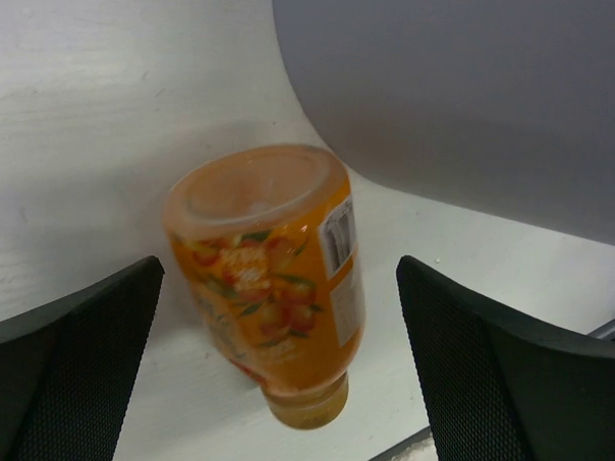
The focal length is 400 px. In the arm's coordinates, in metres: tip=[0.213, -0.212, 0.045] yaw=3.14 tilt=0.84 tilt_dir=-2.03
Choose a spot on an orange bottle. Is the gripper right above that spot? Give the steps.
Orange bottle: at (269, 278)
Where the gripper would land: (273, 285)
Gap right in the image ≈ -0.014 m
Gap up in the image ≈ 0.011 m
Image right, in the arm's axes = (cos(yaw), sin(yaw)) = (cos(3.14), sin(3.14)) = (-1.000, 0.002)
Image up, in the arm's axes = (-sin(yaw), cos(yaw)) = (-0.002, -1.000)
Move = gap right × image right + gap up × image up = -0.014 × (-1.000, 0.002) + 0.011 × (-0.002, -1.000) = (0.014, -0.011) m
Goal = tip + move = (0.213, -0.212) + (0.014, -0.011) = (0.227, -0.223) m
Length of the move = √(0.014² + (-0.011)²) = 0.018 m
Lined up (within 0.02 m)? 0.018 < 0.02, so yes
